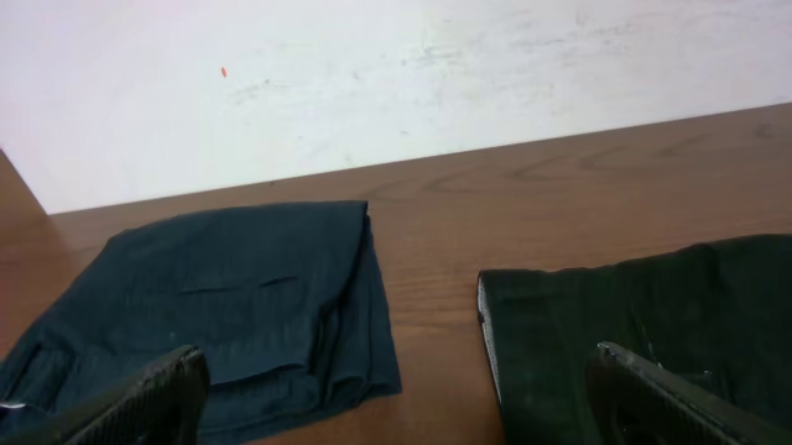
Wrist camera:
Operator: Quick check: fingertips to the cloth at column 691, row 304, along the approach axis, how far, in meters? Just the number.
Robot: 0.161
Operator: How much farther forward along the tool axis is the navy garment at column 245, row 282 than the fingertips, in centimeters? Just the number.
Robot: 19.4
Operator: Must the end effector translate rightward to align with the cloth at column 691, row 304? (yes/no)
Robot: yes
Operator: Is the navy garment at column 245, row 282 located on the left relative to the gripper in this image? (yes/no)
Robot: yes
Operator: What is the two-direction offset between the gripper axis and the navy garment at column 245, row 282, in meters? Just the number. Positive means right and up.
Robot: (-0.122, -0.111)
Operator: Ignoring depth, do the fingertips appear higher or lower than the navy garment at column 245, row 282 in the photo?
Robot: lower
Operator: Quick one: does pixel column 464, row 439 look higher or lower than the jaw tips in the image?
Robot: lower
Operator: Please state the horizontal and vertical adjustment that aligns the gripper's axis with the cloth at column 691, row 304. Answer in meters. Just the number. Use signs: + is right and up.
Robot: (0.210, -0.106)
